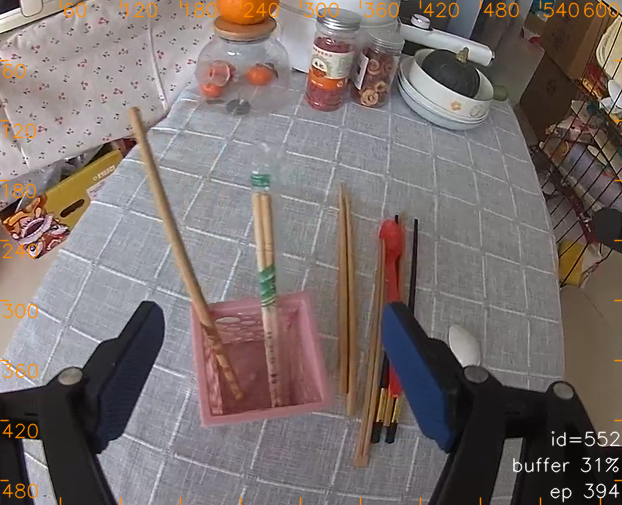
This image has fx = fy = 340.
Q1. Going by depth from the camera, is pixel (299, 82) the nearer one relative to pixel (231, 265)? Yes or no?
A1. no

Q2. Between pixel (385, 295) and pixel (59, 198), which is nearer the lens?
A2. Closer: pixel (385, 295)

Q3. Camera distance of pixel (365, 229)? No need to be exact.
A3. Depth: 376 millimeters.

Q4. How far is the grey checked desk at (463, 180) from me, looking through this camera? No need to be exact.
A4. 447 millimeters.

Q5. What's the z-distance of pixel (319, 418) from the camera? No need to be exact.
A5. Estimated at 272 millimeters.

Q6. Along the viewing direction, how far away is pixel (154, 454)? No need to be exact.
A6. The camera is 226 millimeters from pixel (154, 454).

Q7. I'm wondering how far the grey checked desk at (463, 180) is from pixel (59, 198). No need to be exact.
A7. It's about 676 millimeters.

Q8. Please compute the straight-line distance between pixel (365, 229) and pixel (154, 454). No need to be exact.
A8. About 310 millimeters.

